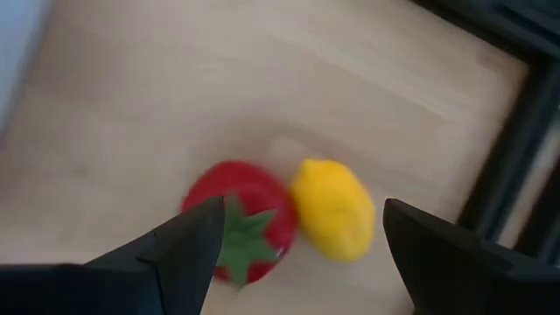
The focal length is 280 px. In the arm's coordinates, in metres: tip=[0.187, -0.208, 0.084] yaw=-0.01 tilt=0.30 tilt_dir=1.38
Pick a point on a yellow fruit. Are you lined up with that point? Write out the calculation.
Yellow fruit: pixel (332, 210)
Spot straight below the gripper: (293, 182)
Offset right in the image ≈ 0.021 m
Offset up in the image ≈ -0.015 m
Image right, in the arm's axes = (cos(yaw), sin(yaw)) = (cos(-0.01), sin(-0.01)) = (1.000, -0.010)
Image up, in the arm's axes = (-sin(yaw), cos(yaw)) = (0.010, 1.000)
Move = offset right × image right + offset up × image up = 0.021 × (1.000, -0.010) + (-0.015) × (0.010, 1.000) = (0.021, -0.015) m
New position = tip + move = (0.187, -0.208) + (0.021, -0.015) = (0.208, -0.223) m
Distance to move = √(0.021² + (-0.015)²) = 0.026 m
Lined up (within 0.02 m)? 0.026 ≥ 0.02, so no
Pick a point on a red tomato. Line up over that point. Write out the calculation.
Red tomato: pixel (235, 222)
Spot straight below the gripper: (293, 182)
Offset right in the image ≈ -0.031 m
Offset up in the image ≈ -0.017 m
Image right, in the arm's axes = (cos(yaw), sin(yaw)) = (cos(-0.01), sin(-0.01)) = (1.000, -0.010)
Image up, in the arm's axes = (-sin(yaw), cos(yaw)) = (0.010, 1.000)
Move = offset right × image right + offset up × image up = -0.031 × (1.000, -0.010) + (-0.017) × (0.010, 1.000) = (-0.031, -0.017) m
New position = tip + move = (0.187, -0.208) + (-0.031, -0.017) = (0.156, -0.225) m
Distance to move = √((-0.031)² + (-0.017)²) = 0.035 m
Already lined up (within 0.02 m)? 0.035 ≥ 0.02, so no
